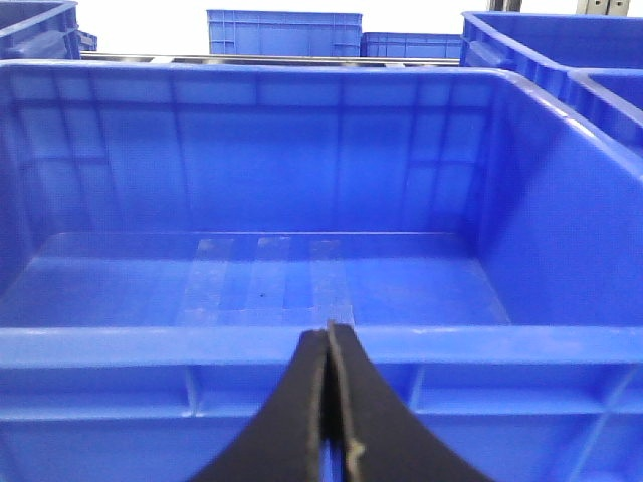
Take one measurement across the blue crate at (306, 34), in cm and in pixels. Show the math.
True size ≈ 30.9 cm
Opposite edges: (209, 31), (360, 35)
Apparent size = √((360 - 209)² + (35 - 31)²) = 151 px
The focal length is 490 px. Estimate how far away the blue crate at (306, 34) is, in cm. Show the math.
Distance from the camera = focal length × true size / apparent size = 490 × 30.9 / 151 = 100.3 cm
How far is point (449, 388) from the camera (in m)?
0.152
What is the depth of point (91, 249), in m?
0.434
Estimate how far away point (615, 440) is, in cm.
16.8
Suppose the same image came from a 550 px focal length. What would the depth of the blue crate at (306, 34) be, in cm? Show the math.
Distance from the camera = focal length × true size / apparent size = 550 × 30.9 / 151 = 112.5 cm
